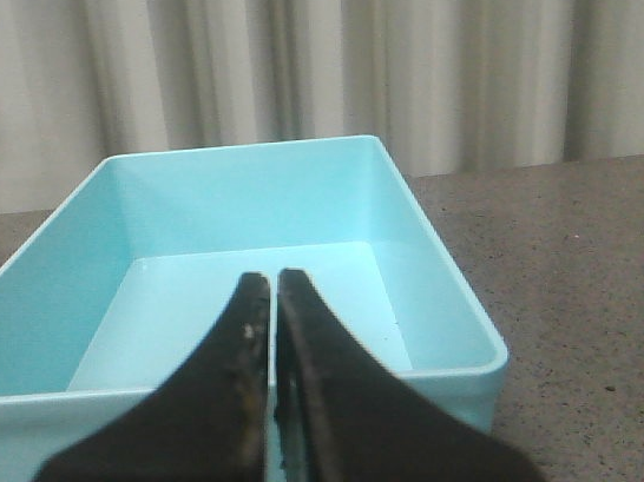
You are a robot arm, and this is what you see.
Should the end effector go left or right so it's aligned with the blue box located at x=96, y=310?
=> left
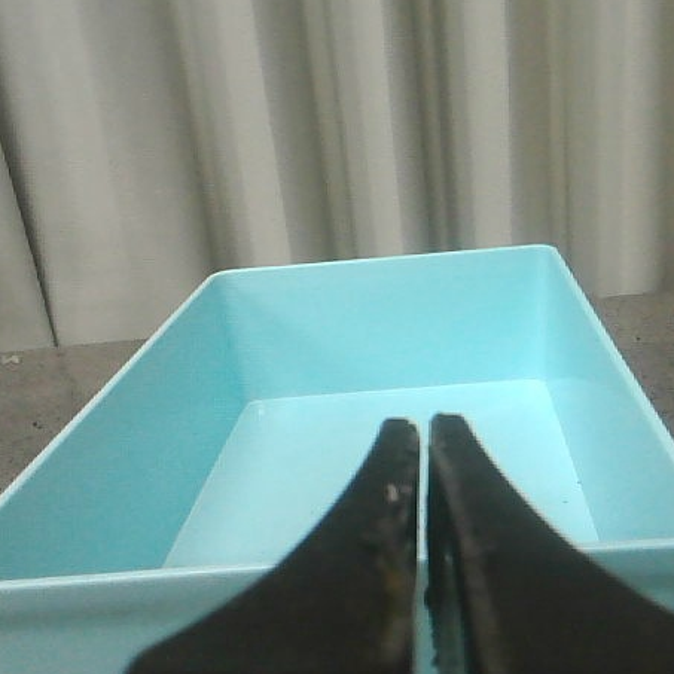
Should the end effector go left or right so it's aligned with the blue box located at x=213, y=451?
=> left
